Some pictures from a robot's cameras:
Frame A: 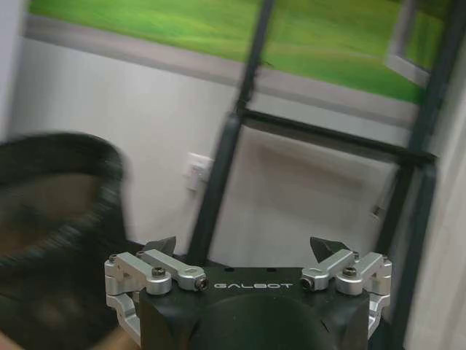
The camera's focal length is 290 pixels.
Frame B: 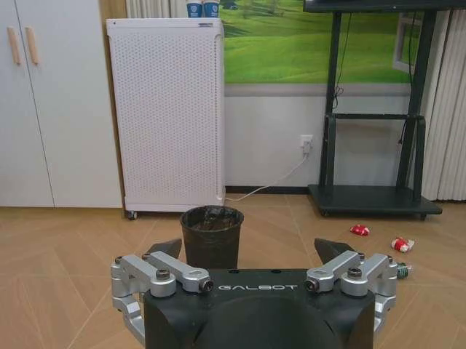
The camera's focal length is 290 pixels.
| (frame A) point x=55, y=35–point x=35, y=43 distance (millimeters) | 81 |
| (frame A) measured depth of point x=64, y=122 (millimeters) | 1047 |
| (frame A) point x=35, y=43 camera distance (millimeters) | 1029 |
